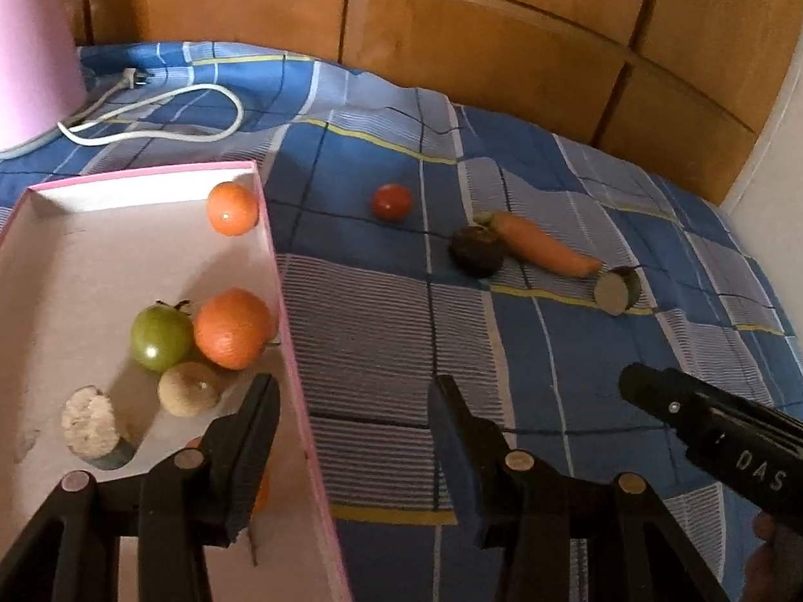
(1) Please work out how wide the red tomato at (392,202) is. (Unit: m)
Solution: 0.030 m, roughly.
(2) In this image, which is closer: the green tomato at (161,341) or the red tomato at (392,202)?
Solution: The green tomato is in front.
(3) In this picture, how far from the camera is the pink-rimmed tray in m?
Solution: Maybe 0.161 m.
